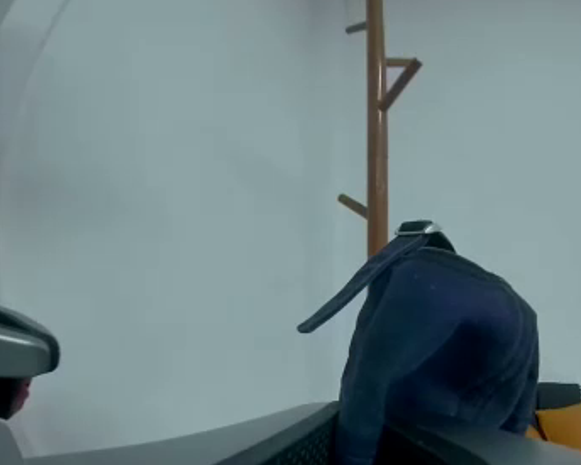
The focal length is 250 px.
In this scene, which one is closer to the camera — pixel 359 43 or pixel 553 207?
pixel 553 207

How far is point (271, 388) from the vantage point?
0.794 meters

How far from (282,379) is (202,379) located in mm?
335

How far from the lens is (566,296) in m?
0.486

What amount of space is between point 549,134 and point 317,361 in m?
1.237

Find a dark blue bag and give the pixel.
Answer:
[441, 345]

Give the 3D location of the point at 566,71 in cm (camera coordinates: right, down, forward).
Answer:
(88.6, -63.0, 50.5)

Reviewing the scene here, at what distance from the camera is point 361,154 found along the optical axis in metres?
0.926

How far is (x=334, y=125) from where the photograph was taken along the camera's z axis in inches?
40.43

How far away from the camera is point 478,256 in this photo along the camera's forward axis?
67.6 cm

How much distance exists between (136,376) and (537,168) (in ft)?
4.038

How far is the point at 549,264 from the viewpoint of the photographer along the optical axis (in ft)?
1.746

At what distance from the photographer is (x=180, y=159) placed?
622 mm

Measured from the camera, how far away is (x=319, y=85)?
1057 millimetres

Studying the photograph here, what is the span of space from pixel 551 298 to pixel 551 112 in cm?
63.7

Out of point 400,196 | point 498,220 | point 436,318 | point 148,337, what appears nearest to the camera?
point 436,318

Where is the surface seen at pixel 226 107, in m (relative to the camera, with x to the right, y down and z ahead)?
(-0.191, -0.353, 0.727)
